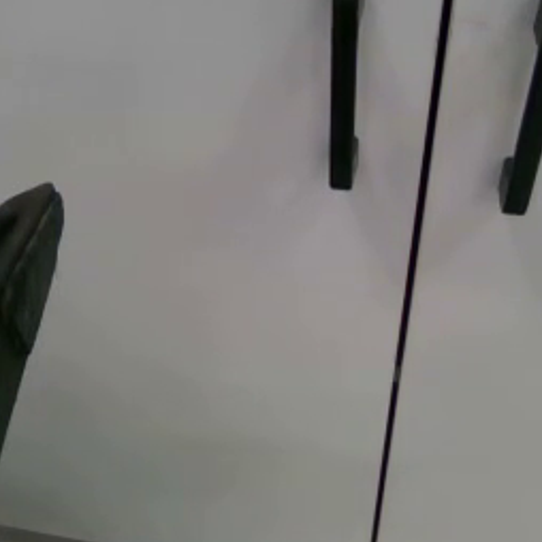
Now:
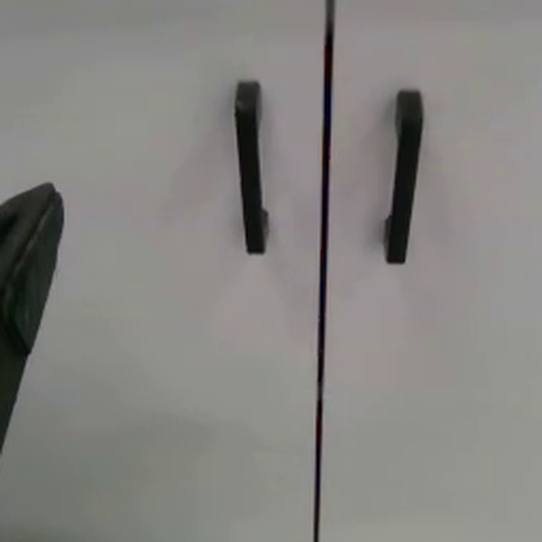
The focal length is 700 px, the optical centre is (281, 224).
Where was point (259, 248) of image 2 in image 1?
[345, 183]
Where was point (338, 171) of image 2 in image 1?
[451, 93]
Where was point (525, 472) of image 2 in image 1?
out of view
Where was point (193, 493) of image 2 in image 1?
[243, 472]
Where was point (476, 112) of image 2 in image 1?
out of view
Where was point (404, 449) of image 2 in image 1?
[488, 445]
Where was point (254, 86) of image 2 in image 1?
out of view
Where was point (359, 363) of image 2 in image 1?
[448, 339]
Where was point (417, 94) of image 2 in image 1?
out of view
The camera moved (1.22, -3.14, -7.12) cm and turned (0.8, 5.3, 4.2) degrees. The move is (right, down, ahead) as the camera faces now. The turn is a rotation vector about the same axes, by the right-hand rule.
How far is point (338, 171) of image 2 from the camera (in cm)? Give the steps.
In image 1: (451, 93)
Lens distortion: small
Corrected for the turn = (451, 93) rotated by (-0.8, -5.3, -4.2) degrees = (374, 96)
Shift in y = 96 - 171 = -75 px
Pixels from centre = 96 - 224 = -128 px
Depth = (focal length × move down - pixels from centre × move ahead) / shift = (700 × (-3.14) - (-128) × (-7.12)) / (-75) = (-2198 - 911.36) / (-75) = -3109.36 / (-75) = 41.5 cm
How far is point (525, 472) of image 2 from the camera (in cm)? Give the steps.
In image 1: out of view, so can't triangulate
Depth by eye ≈ 61.4 cm
